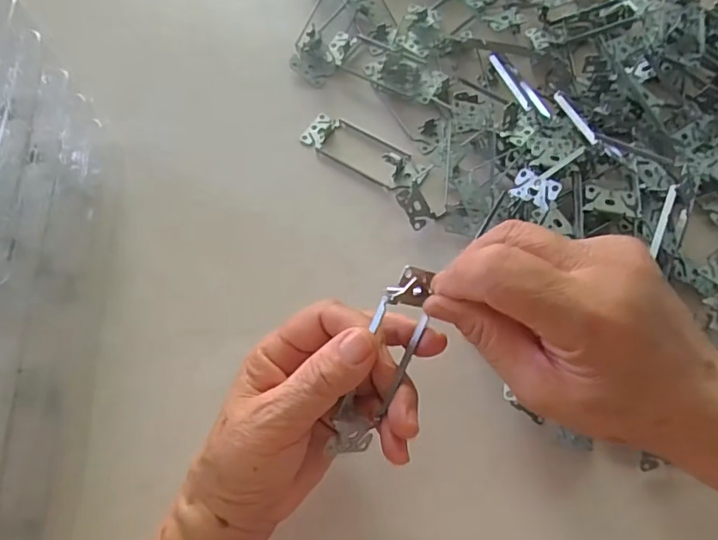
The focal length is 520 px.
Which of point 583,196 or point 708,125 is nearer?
point 583,196

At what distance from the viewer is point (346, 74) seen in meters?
0.455

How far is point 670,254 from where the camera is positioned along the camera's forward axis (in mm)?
368

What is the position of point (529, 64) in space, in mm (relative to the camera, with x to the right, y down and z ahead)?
(150, -181, 458)

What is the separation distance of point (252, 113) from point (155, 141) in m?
0.083

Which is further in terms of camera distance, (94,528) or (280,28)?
(280,28)

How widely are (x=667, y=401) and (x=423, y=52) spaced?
14.13 inches

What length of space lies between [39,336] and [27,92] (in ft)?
0.497

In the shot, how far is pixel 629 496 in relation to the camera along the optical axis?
318 millimetres

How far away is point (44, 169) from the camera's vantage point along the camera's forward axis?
33.9 cm

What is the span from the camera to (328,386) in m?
0.246

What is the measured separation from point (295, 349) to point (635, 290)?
161 mm

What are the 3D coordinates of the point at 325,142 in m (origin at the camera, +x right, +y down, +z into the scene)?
(-0.028, -0.105, 0.430)

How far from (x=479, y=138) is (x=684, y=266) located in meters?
0.175

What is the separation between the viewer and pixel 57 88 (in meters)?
0.352

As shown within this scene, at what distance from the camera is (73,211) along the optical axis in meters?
0.373

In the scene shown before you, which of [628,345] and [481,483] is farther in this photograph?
[481,483]

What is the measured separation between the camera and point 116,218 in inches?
15.93

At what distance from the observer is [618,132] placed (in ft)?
1.391

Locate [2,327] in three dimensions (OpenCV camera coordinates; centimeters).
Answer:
(-19.5, 3.1, 28.5)

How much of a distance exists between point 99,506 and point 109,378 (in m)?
0.079

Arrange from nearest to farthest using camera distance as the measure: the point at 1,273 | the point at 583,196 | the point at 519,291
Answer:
the point at 519,291, the point at 1,273, the point at 583,196

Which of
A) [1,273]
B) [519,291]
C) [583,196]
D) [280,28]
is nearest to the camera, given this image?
[519,291]
